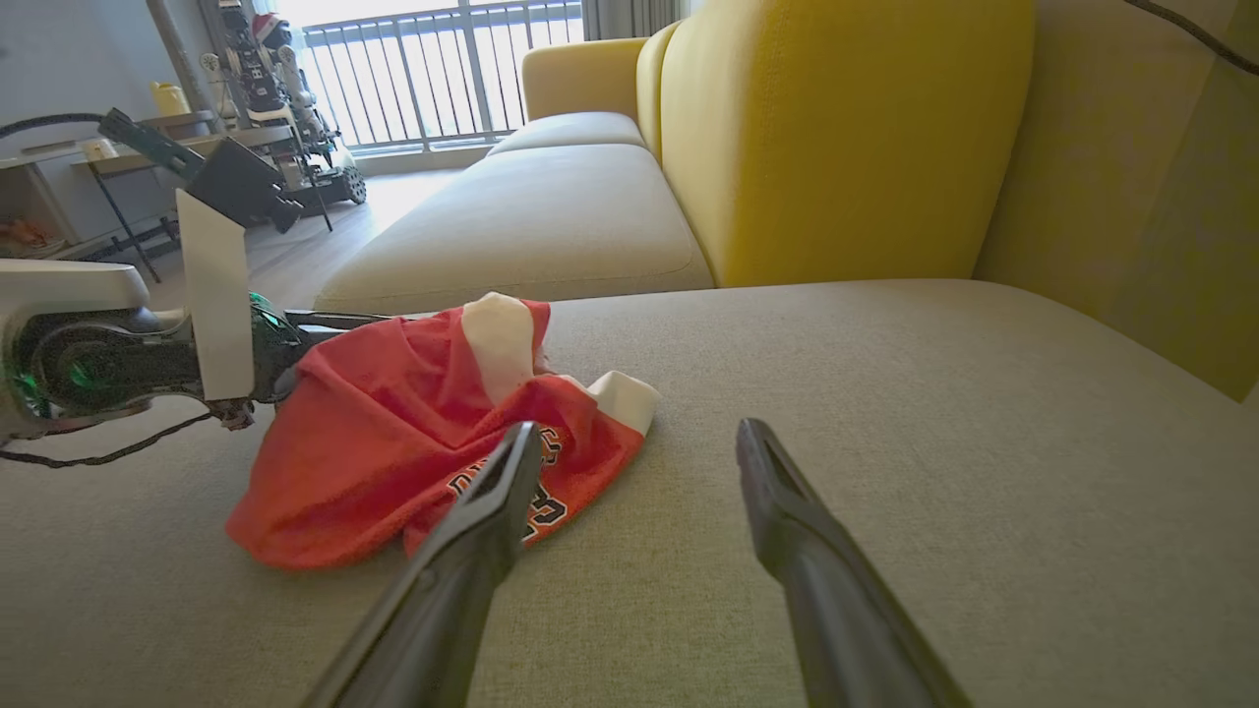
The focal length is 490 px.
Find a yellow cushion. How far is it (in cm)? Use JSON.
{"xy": [841, 101], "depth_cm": 50.9}
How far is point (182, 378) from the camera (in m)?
0.22
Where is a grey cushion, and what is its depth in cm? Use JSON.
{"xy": [1029, 463], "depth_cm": 24.8}
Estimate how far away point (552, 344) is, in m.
0.37
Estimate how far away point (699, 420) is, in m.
0.29
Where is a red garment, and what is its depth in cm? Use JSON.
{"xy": [417, 386], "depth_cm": 24.3}
